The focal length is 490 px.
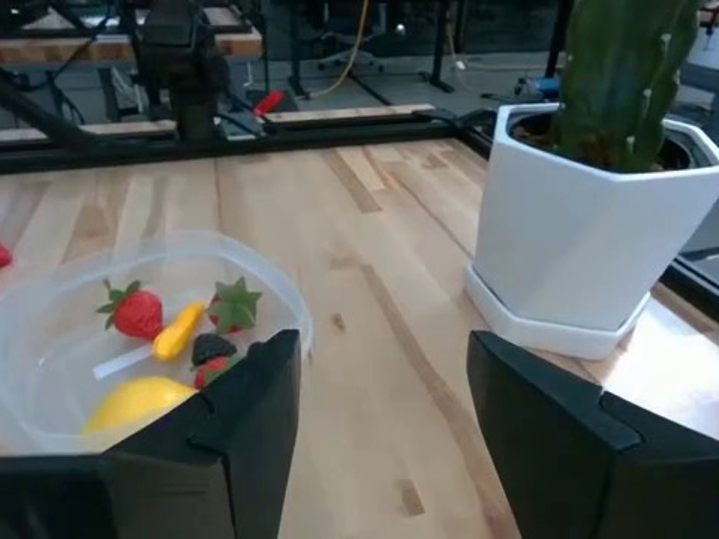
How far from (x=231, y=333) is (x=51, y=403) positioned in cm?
11.1

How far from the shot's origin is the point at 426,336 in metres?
0.350

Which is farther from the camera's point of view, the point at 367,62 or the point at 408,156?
the point at 367,62

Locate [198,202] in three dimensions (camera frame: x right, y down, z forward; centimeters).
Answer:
(-17.1, -7.1, 51.6)

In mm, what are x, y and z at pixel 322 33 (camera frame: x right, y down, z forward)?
(-292, -1875, 3857)

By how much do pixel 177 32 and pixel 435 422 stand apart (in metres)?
0.503

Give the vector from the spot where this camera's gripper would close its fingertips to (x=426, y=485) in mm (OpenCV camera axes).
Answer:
(26, 94, 144)

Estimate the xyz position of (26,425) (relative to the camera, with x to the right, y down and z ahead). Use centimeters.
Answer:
(-15.4, 7.3, 22.3)

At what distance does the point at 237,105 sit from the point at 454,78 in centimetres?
372.9

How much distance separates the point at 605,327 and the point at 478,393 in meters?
0.260

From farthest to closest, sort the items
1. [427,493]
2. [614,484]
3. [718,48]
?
[718,48] → [427,493] → [614,484]

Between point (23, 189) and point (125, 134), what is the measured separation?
15.3cm

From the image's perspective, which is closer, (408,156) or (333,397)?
(333,397)

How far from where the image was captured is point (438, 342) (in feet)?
1.135

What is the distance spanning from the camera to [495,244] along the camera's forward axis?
336mm

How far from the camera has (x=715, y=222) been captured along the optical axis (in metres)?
2.324

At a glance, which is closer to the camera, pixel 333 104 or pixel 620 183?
pixel 620 183

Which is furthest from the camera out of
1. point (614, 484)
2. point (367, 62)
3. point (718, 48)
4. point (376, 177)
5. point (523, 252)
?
point (367, 62)

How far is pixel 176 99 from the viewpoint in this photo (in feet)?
1.945

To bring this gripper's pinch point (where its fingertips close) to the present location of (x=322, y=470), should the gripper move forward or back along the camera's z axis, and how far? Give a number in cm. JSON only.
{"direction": "forward", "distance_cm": 14.9}

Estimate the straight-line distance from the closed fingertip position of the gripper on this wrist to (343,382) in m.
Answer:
0.209

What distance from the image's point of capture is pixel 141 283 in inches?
13.86

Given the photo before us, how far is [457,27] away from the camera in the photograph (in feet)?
14.525

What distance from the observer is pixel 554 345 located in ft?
1.081

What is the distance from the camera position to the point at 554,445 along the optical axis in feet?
0.241

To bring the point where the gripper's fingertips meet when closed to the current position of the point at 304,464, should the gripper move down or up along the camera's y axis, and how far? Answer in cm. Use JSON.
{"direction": "down", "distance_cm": 8.6}

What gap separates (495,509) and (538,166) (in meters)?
0.185
